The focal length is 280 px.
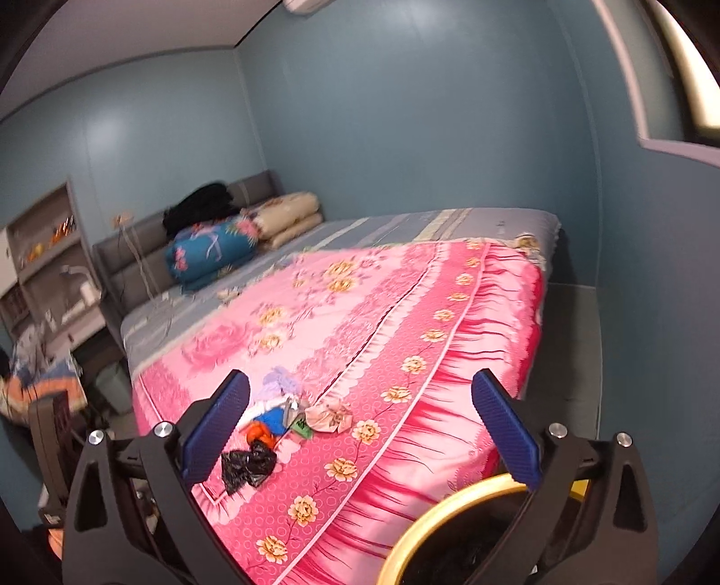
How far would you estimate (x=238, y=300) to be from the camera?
1128mm

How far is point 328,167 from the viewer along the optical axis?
2.056 m

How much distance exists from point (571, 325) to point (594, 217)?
2.023 feet

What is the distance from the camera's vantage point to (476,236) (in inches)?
43.16

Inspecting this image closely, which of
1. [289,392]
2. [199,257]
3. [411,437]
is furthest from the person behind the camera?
[199,257]

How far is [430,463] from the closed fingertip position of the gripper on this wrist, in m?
0.304

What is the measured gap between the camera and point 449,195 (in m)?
1.596

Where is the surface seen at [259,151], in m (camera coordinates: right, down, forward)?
(-1.039, -1.433, 2.427)

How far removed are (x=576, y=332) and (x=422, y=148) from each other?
1.371 meters

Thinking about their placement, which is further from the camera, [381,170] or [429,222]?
[381,170]

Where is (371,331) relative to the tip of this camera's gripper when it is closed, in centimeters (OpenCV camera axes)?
(2.3, 6.1, 55.3)

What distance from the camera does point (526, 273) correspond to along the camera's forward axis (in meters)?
0.675

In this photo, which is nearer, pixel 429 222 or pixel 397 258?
pixel 397 258

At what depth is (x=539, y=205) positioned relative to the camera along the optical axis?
1264mm

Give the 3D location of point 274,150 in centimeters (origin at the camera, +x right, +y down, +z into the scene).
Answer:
(-83.6, -136.7, 231.6)

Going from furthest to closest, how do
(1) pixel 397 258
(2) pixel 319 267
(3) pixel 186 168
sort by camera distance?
(3) pixel 186 168 > (2) pixel 319 267 > (1) pixel 397 258

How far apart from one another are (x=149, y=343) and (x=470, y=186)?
194.6 centimetres

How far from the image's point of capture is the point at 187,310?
129.5 cm

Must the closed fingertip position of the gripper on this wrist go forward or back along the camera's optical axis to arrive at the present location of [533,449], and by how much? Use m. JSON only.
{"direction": "back", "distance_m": 0.067}

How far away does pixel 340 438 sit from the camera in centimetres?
42.7

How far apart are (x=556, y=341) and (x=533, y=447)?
1296 mm

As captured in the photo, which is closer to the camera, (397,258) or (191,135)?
(397,258)

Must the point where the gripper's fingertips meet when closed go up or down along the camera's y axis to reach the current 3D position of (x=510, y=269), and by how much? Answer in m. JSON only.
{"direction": "up", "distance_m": 0.102}

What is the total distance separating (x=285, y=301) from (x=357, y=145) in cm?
137.3

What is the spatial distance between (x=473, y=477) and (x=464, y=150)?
1.593m

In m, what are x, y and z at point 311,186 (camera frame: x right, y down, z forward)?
(-0.439, -0.926, 2.272)

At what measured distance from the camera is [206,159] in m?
2.021
